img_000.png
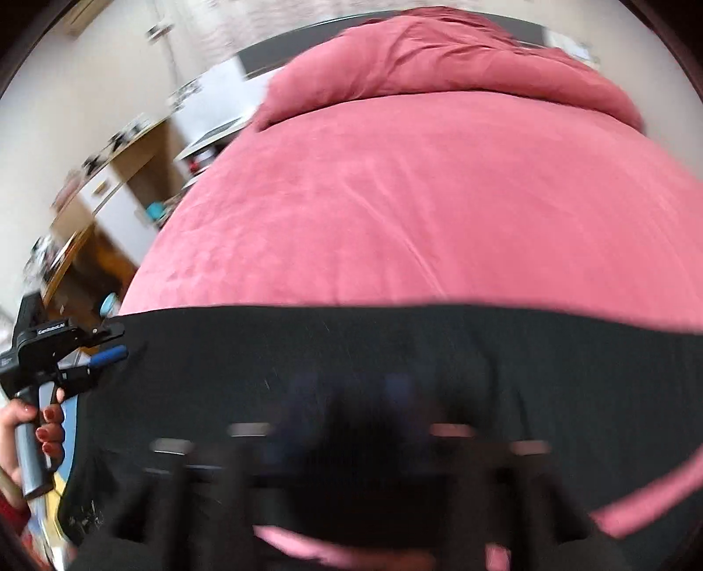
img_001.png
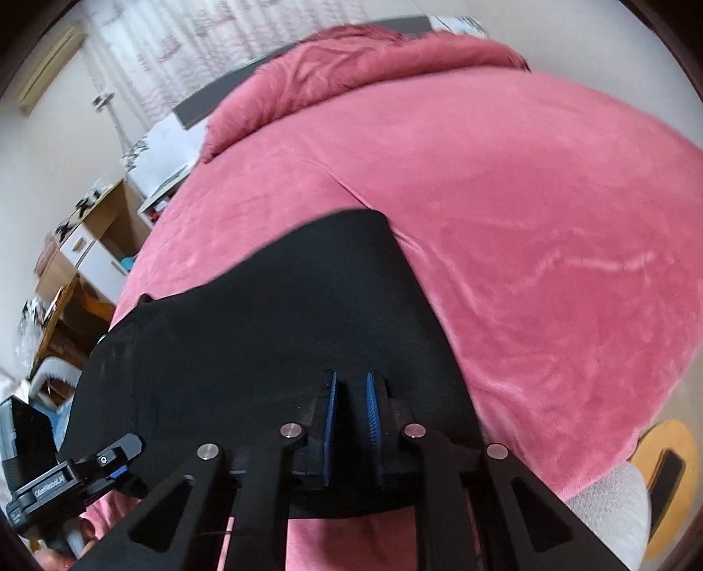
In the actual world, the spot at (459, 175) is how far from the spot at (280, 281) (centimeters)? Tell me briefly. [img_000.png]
Estimated: 30.6 cm.
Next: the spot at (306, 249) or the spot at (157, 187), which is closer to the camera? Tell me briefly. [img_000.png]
The spot at (306, 249), I think.
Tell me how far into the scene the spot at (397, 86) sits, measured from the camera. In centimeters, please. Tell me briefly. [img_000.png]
Looks like 72.7 cm.
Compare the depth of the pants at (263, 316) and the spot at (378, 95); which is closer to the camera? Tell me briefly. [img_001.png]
Going with the pants at (263, 316).
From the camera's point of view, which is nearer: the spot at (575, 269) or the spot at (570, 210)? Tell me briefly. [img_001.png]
The spot at (575, 269) is closer.
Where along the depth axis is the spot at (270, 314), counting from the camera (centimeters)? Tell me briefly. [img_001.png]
Somewhere near 19.5 cm.
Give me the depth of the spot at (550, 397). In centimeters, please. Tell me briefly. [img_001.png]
Roughly 13.2 cm.
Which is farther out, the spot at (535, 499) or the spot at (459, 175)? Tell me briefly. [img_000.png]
It would be the spot at (459, 175).
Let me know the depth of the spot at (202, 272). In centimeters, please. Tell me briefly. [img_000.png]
I'd estimate 37.4 cm.
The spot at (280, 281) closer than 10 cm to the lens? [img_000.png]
No.
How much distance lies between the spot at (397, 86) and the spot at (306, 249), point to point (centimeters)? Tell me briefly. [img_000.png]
Just about 84.9 cm.
